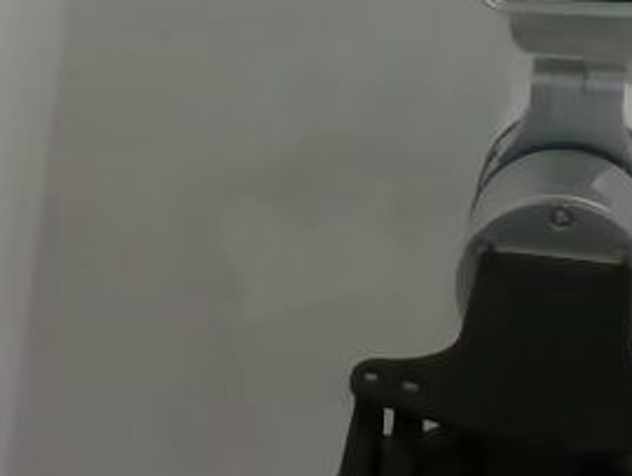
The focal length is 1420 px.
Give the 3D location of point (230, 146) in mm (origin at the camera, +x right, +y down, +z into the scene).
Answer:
(-107, -115, 1792)

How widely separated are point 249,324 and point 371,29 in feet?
1.322

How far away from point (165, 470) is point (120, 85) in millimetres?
505

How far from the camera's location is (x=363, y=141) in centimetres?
177.8

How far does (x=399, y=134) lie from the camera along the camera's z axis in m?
1.775

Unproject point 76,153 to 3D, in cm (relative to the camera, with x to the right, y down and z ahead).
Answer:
(-30.7, -10.9, 181.0)

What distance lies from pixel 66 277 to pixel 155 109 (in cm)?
25.1

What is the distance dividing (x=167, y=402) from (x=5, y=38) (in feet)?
1.909

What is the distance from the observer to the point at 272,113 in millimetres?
1782

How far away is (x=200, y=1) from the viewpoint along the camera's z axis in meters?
1.769

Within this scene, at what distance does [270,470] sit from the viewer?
6.067 feet

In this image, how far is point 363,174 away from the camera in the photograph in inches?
70.25

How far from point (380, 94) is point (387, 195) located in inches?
4.94

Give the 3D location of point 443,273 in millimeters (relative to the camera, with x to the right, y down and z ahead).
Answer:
(158, 44, 1796)

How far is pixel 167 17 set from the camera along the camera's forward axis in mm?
1775

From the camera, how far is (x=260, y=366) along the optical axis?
72.04 inches

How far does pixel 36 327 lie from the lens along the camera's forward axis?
184.8cm
